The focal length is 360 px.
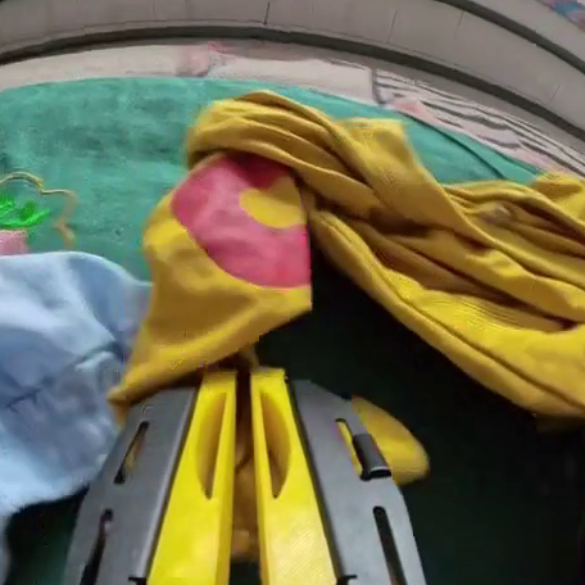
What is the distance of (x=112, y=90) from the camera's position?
0.46 m

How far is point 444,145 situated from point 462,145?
3.6 centimetres

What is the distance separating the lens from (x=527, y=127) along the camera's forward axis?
26.41 inches

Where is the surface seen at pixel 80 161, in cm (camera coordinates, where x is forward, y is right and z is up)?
(36.5, -23.2, 16.1)

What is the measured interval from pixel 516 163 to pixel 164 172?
48.4 centimetres

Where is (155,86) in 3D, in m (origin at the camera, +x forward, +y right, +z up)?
(0.470, -0.183, 0.304)

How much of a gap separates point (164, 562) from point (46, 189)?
40.2 cm

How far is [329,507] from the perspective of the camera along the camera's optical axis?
0.217 ft

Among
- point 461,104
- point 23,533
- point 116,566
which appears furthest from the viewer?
point 461,104

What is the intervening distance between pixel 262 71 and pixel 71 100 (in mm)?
312

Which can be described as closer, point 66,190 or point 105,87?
point 66,190

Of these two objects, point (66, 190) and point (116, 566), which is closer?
point (116, 566)

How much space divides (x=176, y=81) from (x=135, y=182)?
0.25 metres

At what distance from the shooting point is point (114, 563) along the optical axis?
0.161 feet

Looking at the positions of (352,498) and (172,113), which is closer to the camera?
(352,498)

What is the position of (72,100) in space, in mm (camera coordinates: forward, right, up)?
(444, -302, 298)

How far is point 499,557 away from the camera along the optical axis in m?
0.15

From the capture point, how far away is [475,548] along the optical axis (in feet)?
0.52

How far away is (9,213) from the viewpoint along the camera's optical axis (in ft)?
1.02

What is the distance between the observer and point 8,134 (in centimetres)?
40.0

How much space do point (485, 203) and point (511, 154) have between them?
0.37 m

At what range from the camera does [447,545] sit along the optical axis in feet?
0.53

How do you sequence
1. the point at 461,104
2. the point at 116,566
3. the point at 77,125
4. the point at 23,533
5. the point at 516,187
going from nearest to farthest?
the point at 116,566, the point at 23,533, the point at 516,187, the point at 77,125, the point at 461,104
